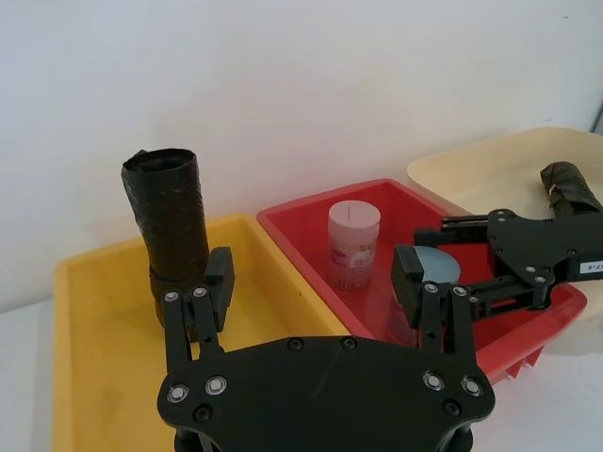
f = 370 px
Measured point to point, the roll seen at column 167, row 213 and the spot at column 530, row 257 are 241 mm apart.
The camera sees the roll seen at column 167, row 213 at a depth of 254 mm.
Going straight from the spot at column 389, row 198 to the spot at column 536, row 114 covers 395 mm.
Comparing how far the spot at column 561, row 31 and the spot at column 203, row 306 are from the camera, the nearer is the spot at column 203, row 306.
